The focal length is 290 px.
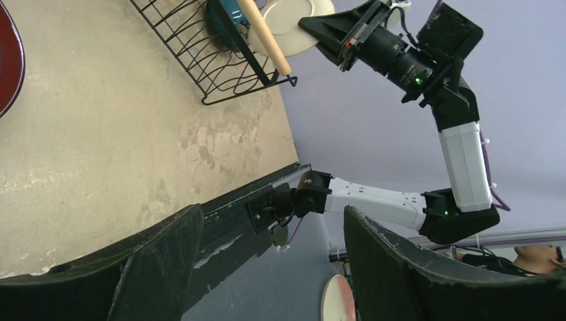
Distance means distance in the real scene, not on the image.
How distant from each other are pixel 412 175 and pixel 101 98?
0.76 m

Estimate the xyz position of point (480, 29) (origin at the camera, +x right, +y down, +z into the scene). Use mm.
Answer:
(254, -173, 373)

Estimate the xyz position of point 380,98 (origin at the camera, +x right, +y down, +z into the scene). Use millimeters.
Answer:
(267, -180, 821)

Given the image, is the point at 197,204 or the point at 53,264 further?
the point at 53,264

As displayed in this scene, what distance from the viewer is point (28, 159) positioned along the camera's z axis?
292 mm

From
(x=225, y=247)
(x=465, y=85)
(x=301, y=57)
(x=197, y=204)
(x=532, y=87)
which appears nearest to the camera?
(x=197, y=204)

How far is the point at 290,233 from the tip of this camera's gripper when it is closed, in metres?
0.60

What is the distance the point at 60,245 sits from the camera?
0.30 meters

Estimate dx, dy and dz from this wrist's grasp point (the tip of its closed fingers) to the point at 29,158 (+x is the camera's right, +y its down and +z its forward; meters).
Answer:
(-0.258, -0.028, 0.145)

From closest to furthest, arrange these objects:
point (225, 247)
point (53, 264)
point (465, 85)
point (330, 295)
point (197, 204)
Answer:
1. point (197, 204)
2. point (53, 264)
3. point (465, 85)
4. point (225, 247)
5. point (330, 295)

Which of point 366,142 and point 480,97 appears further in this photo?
point 366,142

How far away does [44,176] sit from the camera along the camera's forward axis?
0.988 ft

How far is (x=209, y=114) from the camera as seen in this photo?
1.841 ft

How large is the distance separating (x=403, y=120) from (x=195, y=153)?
57.9 cm

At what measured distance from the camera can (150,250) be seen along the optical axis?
8.9 centimetres

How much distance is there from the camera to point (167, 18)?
511mm

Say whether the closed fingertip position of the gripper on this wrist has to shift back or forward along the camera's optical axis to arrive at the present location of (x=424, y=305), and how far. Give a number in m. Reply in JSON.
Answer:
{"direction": "back", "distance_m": 0.088}

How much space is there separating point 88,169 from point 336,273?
31.59 inches

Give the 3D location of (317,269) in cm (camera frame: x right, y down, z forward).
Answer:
(8.8, 30.7, 81.8)

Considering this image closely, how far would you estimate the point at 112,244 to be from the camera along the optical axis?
34.7cm

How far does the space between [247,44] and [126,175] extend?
250 mm

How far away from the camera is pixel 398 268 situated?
0.07 metres

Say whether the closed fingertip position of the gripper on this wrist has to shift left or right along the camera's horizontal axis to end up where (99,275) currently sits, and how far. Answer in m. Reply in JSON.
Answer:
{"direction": "left", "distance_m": 0.036}

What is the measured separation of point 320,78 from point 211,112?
43.4 centimetres

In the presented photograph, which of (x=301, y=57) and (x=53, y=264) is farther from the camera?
(x=301, y=57)

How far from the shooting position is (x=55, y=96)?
1.068 feet

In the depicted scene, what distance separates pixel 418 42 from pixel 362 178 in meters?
0.53
